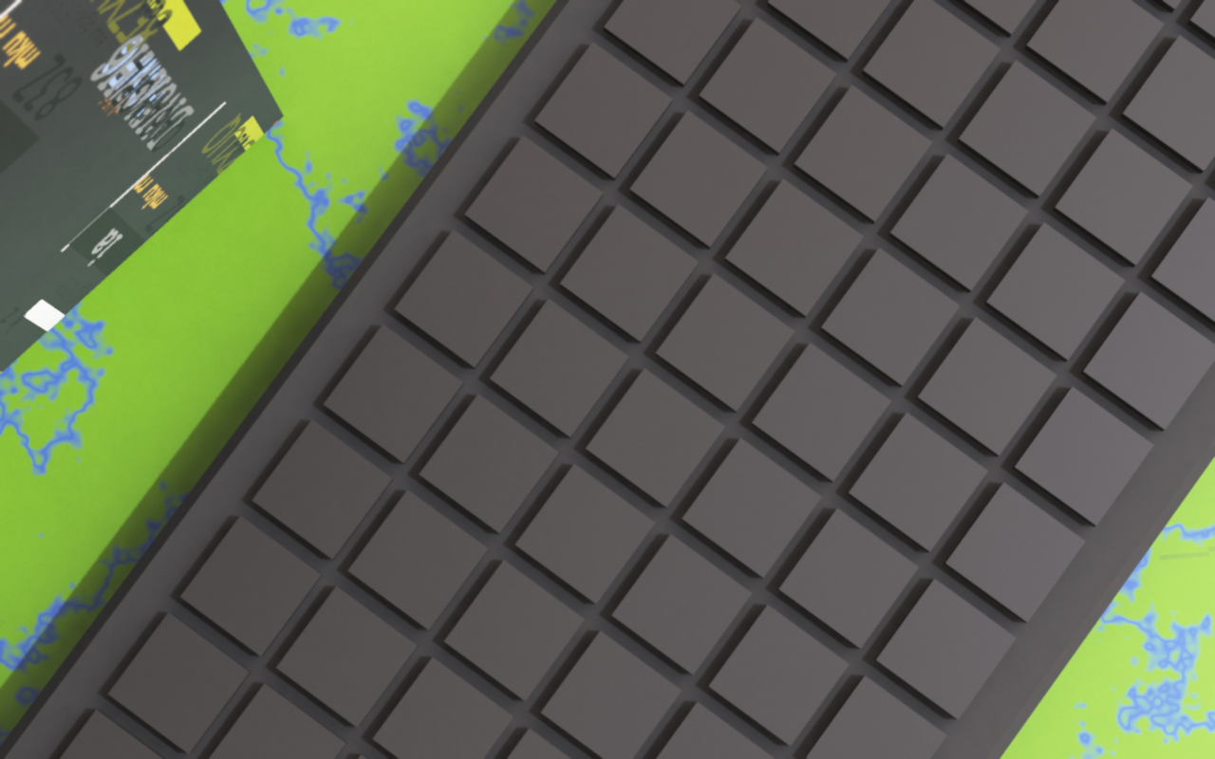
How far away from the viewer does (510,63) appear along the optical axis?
0.485 metres

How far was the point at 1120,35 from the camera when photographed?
48.1cm

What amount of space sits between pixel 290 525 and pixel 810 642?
0.277ft

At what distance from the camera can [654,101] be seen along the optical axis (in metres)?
0.480

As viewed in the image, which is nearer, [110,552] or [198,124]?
[198,124]

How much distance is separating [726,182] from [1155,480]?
84mm

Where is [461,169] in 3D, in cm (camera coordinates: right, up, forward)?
(-2.4, 3.4, 48.2)

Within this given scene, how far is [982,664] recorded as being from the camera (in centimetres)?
47.1

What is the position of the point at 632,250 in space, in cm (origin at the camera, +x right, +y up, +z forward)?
(0.4, 2.1, 47.7)

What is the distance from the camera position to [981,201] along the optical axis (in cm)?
47.8

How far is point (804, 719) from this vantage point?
0.470 m

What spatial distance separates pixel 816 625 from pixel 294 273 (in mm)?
104

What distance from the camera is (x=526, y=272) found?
0.480 m

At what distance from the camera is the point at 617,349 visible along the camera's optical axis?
47.6 cm

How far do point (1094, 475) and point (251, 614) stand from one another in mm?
136

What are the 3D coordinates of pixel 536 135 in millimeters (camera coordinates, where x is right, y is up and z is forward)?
(-11, 40, 482)

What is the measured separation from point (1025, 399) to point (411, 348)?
9.9cm

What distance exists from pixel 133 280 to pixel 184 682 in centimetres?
7.0

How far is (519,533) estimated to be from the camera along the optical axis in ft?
1.560
